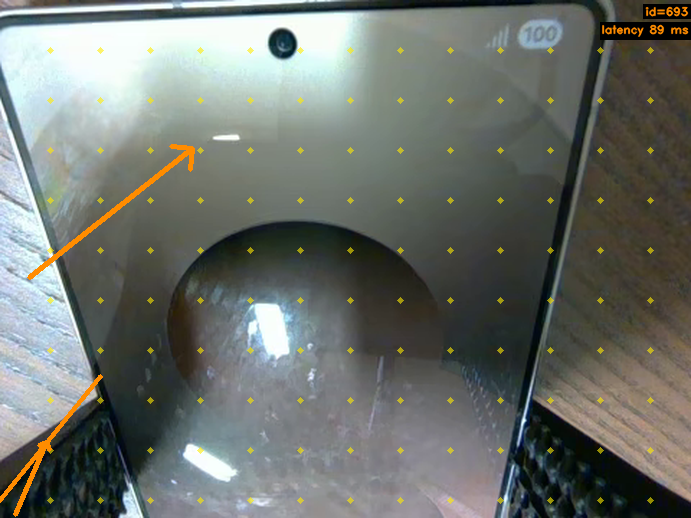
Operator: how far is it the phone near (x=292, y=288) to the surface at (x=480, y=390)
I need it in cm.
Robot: 3.7 cm
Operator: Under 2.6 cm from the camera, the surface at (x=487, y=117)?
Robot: no
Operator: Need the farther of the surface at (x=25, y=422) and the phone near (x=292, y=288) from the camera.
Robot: the surface at (x=25, y=422)
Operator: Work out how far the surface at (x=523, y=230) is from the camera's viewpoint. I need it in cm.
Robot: 6.9 cm
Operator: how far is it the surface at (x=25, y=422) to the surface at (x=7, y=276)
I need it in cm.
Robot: 3.7 cm
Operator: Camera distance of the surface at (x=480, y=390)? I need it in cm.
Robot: 8.1 cm
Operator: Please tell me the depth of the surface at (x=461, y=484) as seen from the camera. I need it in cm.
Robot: 9.0 cm
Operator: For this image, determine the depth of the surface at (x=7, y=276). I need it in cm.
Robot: 8.0 cm
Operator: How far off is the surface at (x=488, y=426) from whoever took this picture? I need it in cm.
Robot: 8.4 cm
